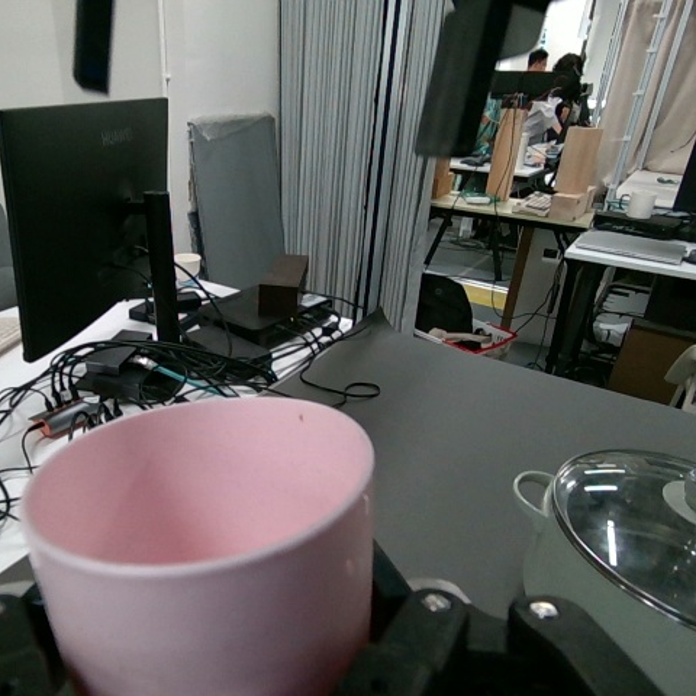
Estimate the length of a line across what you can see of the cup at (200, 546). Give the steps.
Physical size ≈ 6.2 cm
Edge pixels: (28, 546), (371, 546)
Size in the image = 371 − 28 = 343 px
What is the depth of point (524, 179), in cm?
254.8
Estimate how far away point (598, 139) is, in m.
2.196
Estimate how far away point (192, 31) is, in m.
2.009
